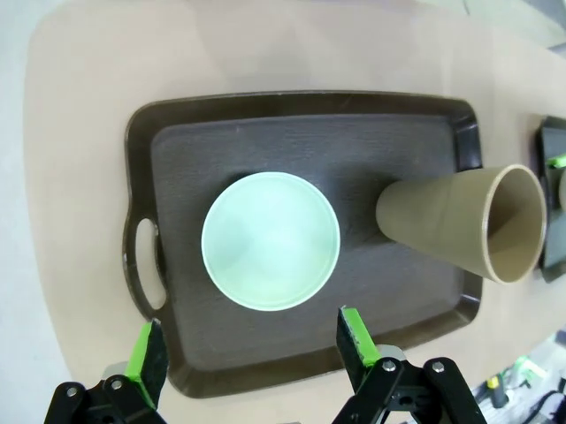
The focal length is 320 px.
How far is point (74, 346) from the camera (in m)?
0.282
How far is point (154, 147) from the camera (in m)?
0.283
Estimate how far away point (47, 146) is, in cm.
26.1
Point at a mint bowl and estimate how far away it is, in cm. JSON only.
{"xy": [270, 241], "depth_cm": 30.3}
